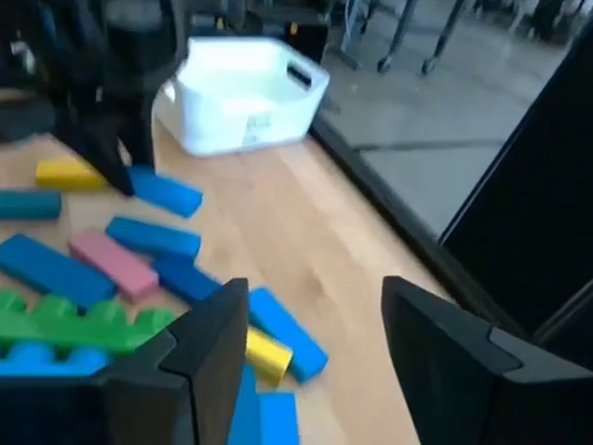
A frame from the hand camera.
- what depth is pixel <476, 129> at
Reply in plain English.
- 2984 mm from the camera.
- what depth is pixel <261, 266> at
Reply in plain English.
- 347 mm from the camera.
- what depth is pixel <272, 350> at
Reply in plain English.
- 262 mm from the camera.
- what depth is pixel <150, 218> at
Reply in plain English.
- 358 mm from the camera.
